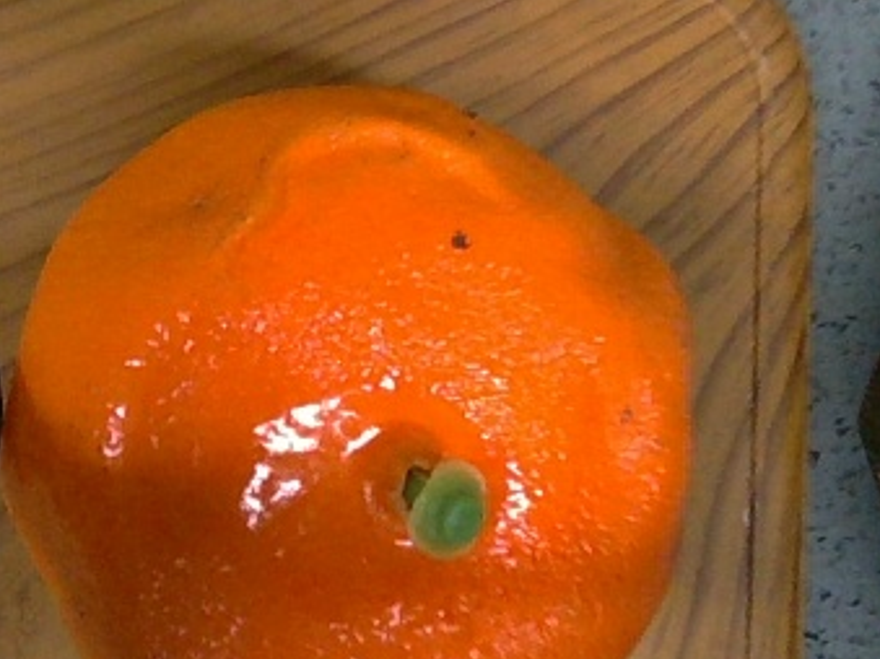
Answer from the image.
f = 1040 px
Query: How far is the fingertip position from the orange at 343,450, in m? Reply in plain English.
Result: The distance separating the orange at 343,450 from the fingertips is 0.017 m.
